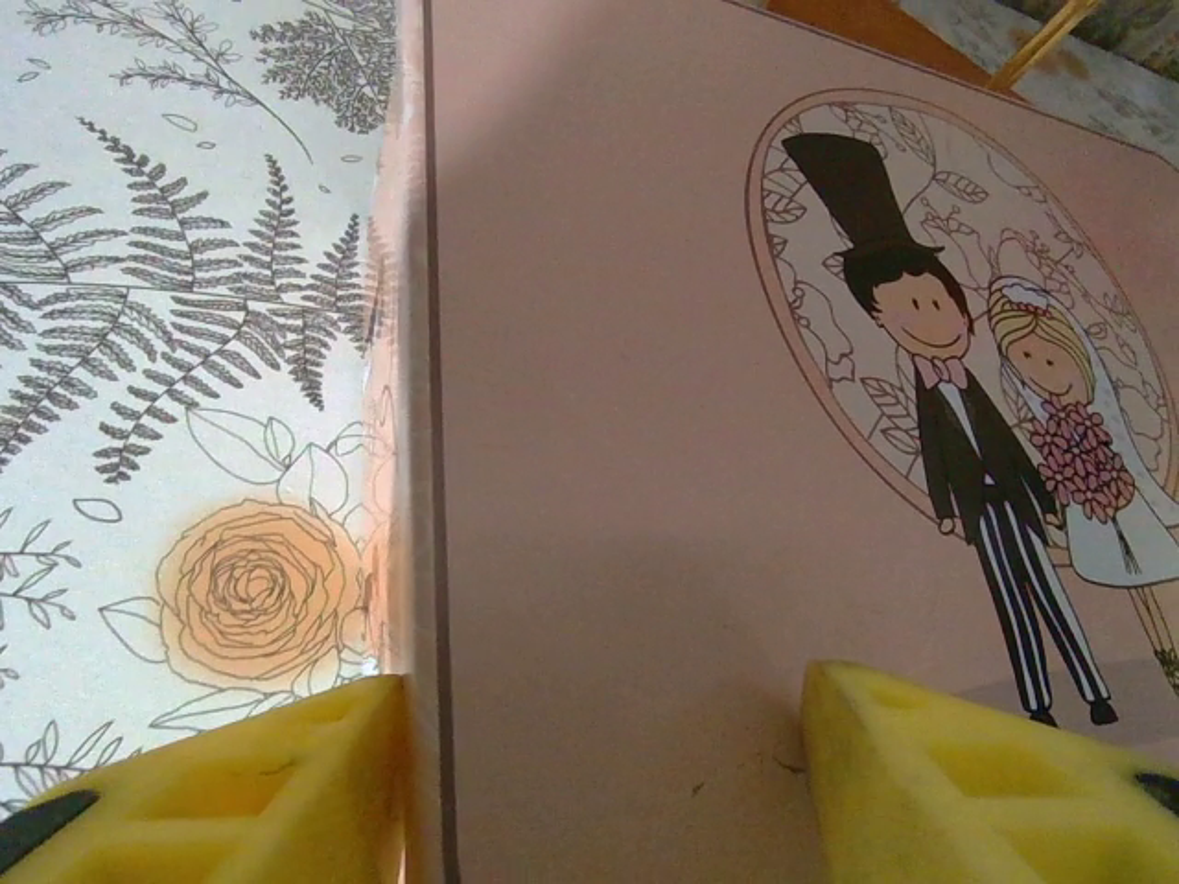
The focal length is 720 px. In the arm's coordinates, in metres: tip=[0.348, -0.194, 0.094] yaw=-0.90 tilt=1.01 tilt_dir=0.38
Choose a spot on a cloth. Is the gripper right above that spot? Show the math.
Cloth: pixel (185, 277)
Spot straight below the gripper: (609, 705)
Offset right in the image ~ -0.080 m
Offset up in the image ~ 0.105 m
Image right, in the arm's axes = (cos(yaw), sin(yaw)) = (cos(-0.90), sin(-0.90)) = (0.622, -0.783)
Image up, in the arm's axes = (-sin(yaw), cos(yaw)) = (0.783, 0.622)
Move = offset right * image right + offset up * image up = -0.080 * (0.622, -0.783) + 0.105 * (0.783, 0.622) = (0.032, 0.128) m
Goal = tip + move = (0.348, -0.194) + (0.032, 0.128) = (0.380, -0.066) m
Length of the move = sqrt(0.032**2 + 0.128**2) = 0.132 m
Lined up (within 0.02 m)? 0.132 >= 0.02, so no
